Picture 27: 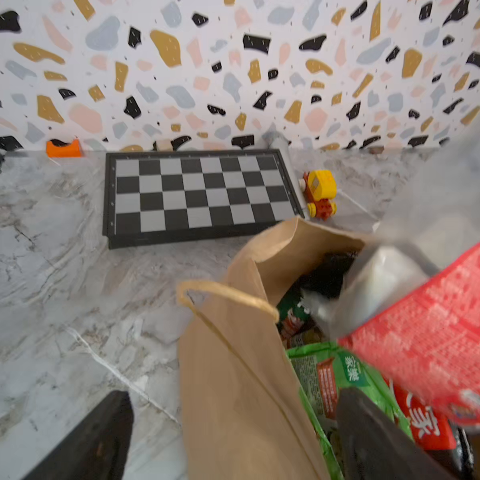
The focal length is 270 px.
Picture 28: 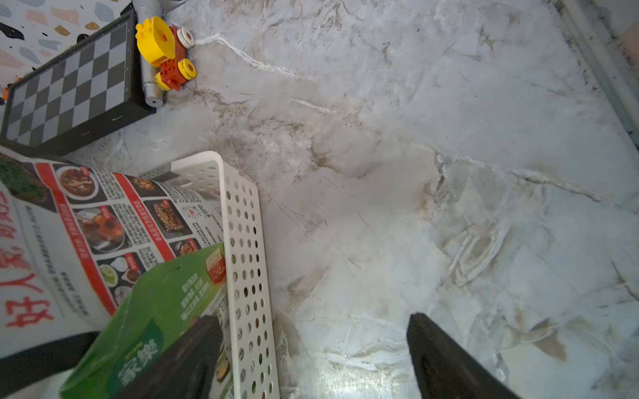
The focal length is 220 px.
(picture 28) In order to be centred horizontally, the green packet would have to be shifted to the right.
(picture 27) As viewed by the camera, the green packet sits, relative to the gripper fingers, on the right.
